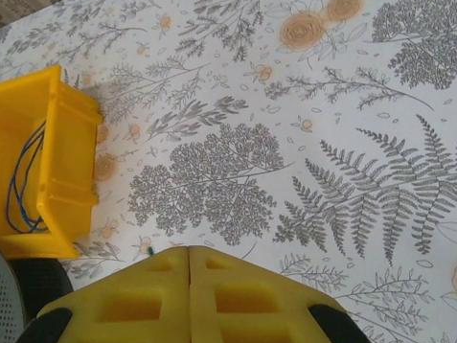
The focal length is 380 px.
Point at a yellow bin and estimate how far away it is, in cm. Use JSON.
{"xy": [11, 108], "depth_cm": 43.0}
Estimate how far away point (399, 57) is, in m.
0.302
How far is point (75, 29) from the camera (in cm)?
49.9
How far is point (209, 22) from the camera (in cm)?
40.2
